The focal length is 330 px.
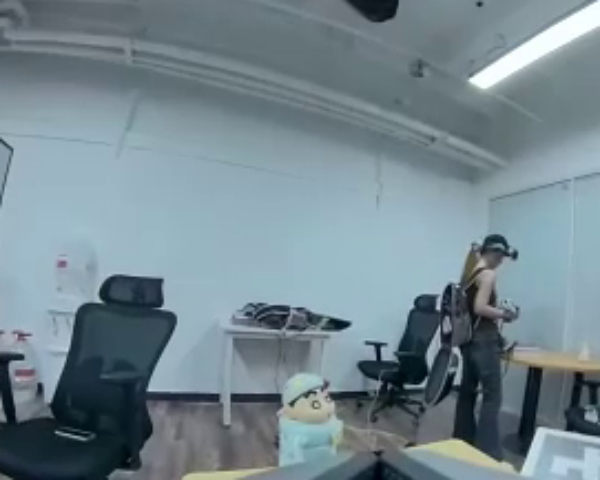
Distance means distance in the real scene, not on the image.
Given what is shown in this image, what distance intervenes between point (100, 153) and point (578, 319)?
416.6cm

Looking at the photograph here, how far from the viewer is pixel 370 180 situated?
324.1 centimetres

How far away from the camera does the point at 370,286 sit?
10.151ft

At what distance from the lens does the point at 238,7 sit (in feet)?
8.988

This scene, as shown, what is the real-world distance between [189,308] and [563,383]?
318.3 cm

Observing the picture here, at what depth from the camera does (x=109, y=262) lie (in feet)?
8.410

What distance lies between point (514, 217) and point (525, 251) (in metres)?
0.399

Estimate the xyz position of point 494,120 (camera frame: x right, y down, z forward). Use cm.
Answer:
(220.2, -146.4, 339.6)

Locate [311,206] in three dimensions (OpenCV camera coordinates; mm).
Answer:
(97, -303, 3051)

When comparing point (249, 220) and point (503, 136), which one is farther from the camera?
point (503, 136)

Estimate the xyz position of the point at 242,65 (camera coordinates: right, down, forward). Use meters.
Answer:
(-0.460, -1.313, 2.439)

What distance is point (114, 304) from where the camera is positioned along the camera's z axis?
155.3cm

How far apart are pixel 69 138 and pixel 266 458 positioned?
9.370ft

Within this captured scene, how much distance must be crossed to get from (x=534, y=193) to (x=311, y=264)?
2284mm

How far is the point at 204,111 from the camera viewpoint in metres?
2.926

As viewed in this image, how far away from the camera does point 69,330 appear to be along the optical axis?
2.263m

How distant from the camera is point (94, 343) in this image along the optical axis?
4.600 ft

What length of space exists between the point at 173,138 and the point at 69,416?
7.440 feet

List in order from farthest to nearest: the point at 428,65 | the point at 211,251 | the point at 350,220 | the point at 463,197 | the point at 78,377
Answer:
the point at 463,197 > the point at 350,220 > the point at 211,251 > the point at 428,65 > the point at 78,377

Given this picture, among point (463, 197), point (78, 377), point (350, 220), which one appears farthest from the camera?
point (463, 197)

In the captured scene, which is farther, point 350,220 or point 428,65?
point 350,220

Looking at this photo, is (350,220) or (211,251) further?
(350,220)

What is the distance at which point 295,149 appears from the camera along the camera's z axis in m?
3.093
